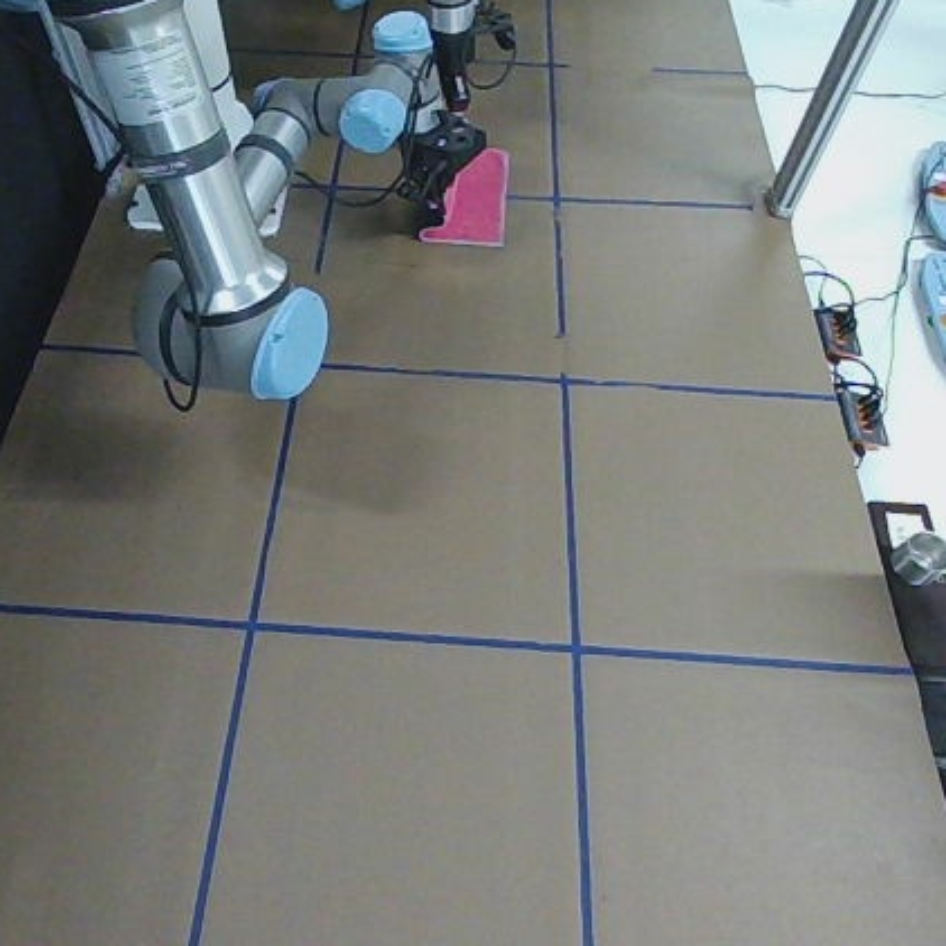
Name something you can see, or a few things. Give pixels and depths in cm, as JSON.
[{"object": "silver metal cylinder", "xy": [924, 557], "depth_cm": 108.6}, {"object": "aluminium frame post", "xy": [870, 30], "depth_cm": 114.5}, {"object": "black metal plate", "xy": [935, 635], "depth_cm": 105.3}]
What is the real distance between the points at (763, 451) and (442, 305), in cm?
52.0
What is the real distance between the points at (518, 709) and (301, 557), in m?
0.329
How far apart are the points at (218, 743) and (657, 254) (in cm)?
100.4
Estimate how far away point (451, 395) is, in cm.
122.0
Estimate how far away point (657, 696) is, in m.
0.975
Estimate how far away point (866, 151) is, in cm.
170.2
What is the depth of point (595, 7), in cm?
181.8
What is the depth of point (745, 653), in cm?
100.5
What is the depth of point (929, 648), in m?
1.042
